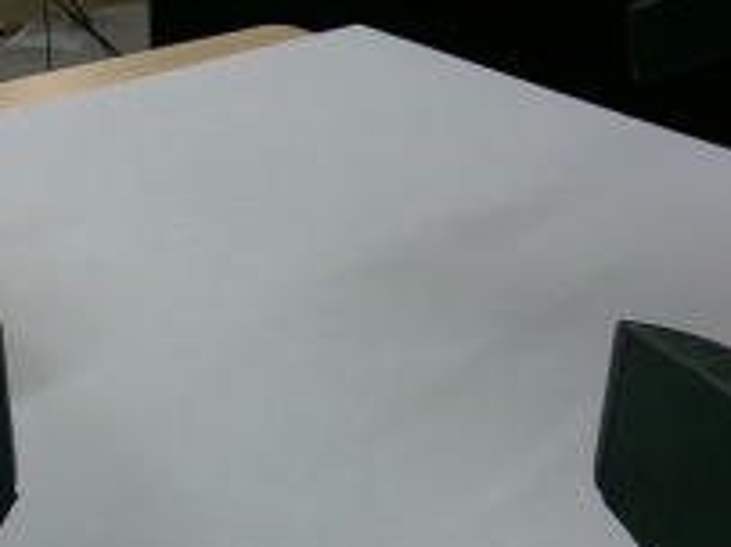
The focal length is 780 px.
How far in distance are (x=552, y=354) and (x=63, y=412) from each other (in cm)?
19.9

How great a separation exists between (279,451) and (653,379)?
0.190 m

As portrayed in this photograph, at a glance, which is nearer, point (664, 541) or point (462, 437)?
point (664, 541)

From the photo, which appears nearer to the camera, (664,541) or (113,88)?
(664,541)

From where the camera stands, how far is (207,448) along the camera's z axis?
262 millimetres

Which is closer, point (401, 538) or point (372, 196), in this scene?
point (401, 538)

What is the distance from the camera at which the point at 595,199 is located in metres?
0.468

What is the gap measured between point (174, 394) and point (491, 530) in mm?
120

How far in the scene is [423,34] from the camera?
1323 mm

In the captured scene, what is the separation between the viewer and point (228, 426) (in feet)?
0.893

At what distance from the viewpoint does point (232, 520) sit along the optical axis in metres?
0.238

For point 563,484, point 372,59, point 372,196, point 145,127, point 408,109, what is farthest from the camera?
point 372,59

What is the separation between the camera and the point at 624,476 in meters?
0.098

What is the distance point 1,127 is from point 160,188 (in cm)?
12.3

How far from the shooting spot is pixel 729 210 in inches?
18.78

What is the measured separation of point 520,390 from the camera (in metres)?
0.315

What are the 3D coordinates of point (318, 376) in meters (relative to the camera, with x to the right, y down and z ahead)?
(-0.019, 0.040, 0.304)

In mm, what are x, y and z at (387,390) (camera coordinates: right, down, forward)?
(7, 45, 303)

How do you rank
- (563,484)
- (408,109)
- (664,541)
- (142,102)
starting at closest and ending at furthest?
(664,541), (563,484), (142,102), (408,109)

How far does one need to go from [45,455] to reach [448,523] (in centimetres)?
13.4

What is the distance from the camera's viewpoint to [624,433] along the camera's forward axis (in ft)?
0.322

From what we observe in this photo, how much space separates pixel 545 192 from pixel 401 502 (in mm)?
260

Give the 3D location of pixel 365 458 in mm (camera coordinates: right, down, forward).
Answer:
(-1, 64, 270)
